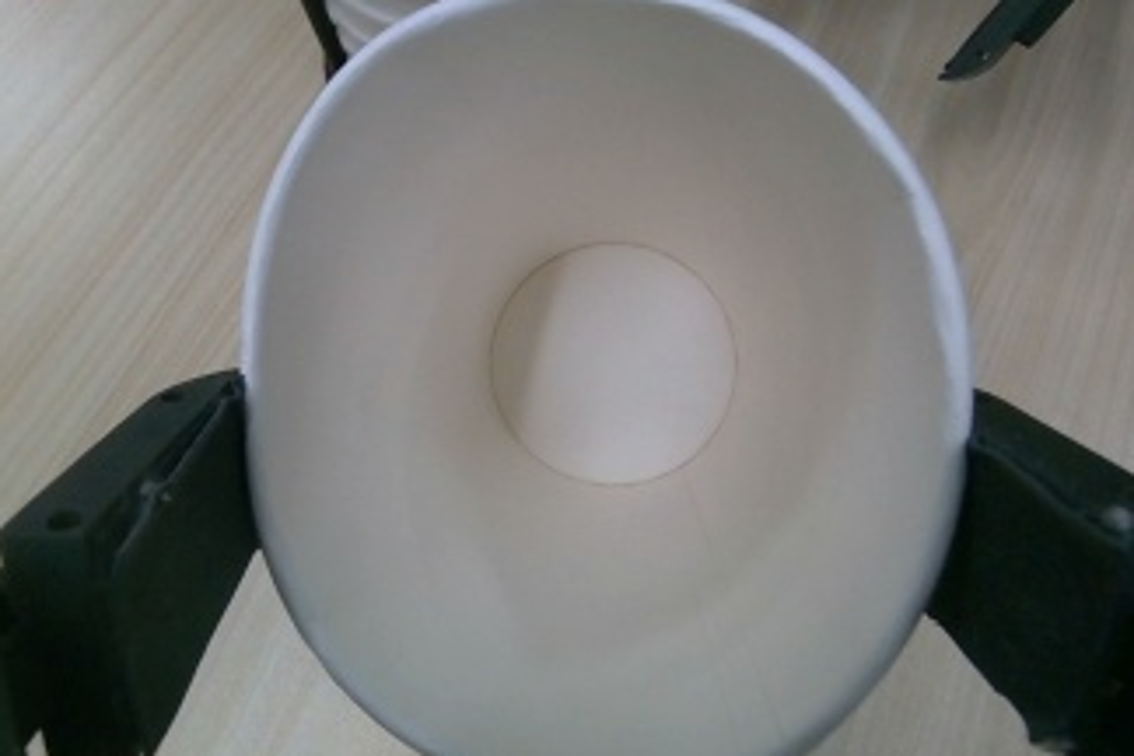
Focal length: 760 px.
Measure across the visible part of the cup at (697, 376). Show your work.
Physical size ≈ 7.4 cm
Endpoints: (250, 376), (967, 376)
Size in pixels = 967 - 250 = 717 px
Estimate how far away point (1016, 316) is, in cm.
23.9
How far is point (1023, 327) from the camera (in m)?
0.238
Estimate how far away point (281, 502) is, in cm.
8.6
